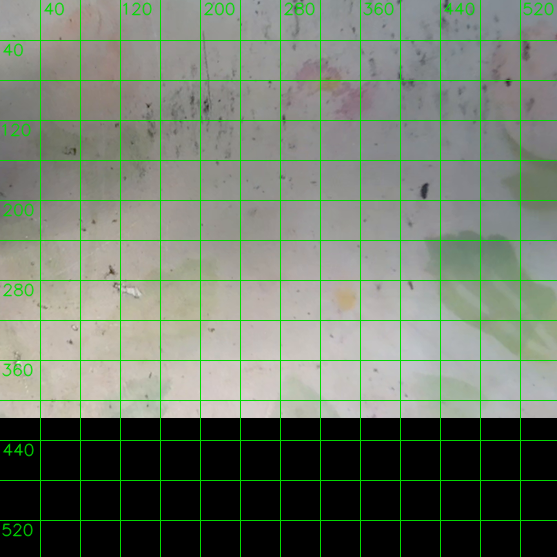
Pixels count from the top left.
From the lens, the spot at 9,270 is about 17.7 cm away.
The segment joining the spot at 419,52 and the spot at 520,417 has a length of 11.9 cm.
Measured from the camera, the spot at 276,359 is 18.0 cm away.
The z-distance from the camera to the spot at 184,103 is 17.7 cm.
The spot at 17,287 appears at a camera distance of 17.8 cm.
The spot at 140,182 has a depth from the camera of 17.8 cm.
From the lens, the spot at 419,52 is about 17.8 cm away.
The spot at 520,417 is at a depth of 18.1 cm.
